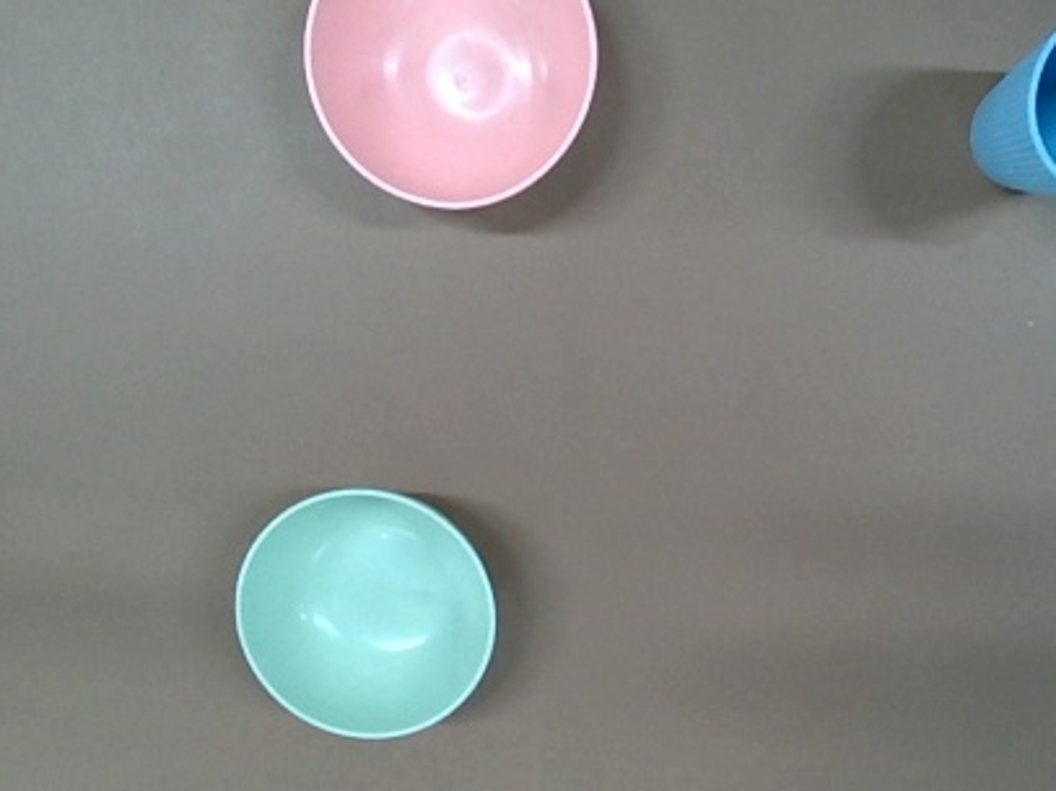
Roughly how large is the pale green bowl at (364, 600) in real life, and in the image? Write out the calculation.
True span ~ 13.4 cm
Edges: (237, 614), (494, 614)
Apparent span = 494 - 237 = 257 px
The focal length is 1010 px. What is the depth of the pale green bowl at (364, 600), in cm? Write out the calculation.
Distance from the camera = focal length * true span / apparent span = 1010 * 13.4 / 257 = 52.7 cm
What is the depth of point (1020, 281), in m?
0.519
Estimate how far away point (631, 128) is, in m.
0.512
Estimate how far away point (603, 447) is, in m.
0.546
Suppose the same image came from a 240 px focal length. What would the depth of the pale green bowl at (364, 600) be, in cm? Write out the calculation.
Distance from the camera = focal length * true span / apparent span = 240 * 13.4 / 257 = 12.5 cm
